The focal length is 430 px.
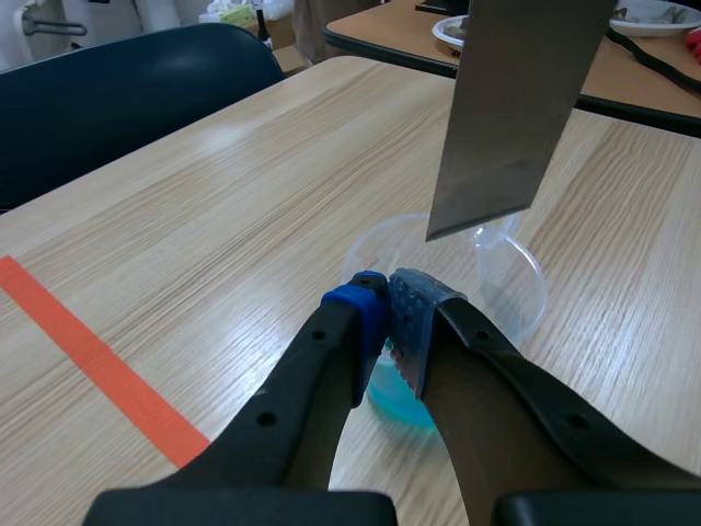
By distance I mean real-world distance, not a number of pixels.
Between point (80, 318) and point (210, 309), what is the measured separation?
9.0cm

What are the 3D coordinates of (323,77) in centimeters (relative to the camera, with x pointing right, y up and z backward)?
(-4.1, 26.7, -58.7)

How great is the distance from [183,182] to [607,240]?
377 millimetres

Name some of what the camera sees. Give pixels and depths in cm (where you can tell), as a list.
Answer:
- plate (514, 110): 11.6 cm
- beaker (498, 264)

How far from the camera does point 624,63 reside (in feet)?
1.94

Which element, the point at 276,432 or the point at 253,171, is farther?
the point at 253,171

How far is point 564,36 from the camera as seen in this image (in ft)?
0.34

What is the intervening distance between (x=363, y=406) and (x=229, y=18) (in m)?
1.92

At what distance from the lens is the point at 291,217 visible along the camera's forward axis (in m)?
0.37

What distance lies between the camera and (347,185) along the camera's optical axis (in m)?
0.40

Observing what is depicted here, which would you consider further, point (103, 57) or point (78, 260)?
point (103, 57)

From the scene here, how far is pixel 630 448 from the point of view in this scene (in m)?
0.06

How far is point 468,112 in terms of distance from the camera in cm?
11.1

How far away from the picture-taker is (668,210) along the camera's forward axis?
0.36 metres

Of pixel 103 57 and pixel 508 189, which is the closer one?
pixel 508 189

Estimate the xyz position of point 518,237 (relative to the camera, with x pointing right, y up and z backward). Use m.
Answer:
(0.132, 0.028, -0.344)

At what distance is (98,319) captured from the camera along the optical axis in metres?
0.29

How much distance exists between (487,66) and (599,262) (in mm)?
269
